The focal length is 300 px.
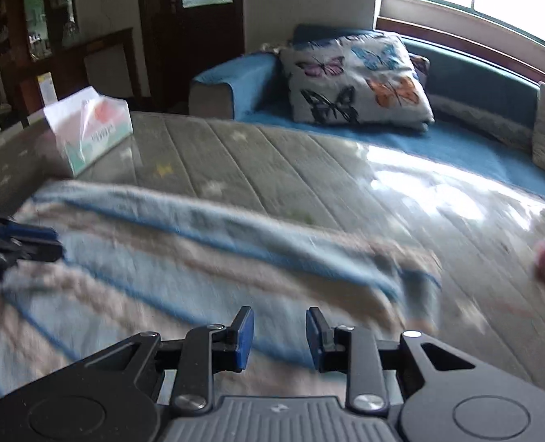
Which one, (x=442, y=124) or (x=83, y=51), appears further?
(x=83, y=51)

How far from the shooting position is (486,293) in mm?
189

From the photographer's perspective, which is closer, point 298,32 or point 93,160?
point 93,160

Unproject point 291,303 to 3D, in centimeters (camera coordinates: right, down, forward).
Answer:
(1.2, 5.4, 19.1)

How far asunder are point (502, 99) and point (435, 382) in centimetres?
174.2

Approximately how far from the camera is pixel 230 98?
106.1 centimetres

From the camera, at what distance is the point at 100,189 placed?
0.962 feet

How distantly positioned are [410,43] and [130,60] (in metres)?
2.034

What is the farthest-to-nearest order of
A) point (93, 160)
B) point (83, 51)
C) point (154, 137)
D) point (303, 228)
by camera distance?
point (83, 51), point (154, 137), point (93, 160), point (303, 228)

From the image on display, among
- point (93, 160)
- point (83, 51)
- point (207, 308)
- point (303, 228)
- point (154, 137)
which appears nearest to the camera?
point (207, 308)

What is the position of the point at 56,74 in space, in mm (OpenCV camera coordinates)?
(-2084, -1463, 2121)

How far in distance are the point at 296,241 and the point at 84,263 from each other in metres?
0.179

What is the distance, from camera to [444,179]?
0.304 metres

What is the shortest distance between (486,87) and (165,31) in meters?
2.259

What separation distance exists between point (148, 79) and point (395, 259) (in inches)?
97.43

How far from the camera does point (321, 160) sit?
0.327m

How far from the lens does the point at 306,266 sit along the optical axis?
212 mm

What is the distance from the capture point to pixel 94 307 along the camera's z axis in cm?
18.7

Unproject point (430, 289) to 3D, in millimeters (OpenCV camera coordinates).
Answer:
(110, 47, 187)

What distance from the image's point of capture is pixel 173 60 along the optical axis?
2.102m

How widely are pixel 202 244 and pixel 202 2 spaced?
2454 mm

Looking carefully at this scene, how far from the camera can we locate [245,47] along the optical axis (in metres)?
1.718

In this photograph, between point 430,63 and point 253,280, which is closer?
point 253,280
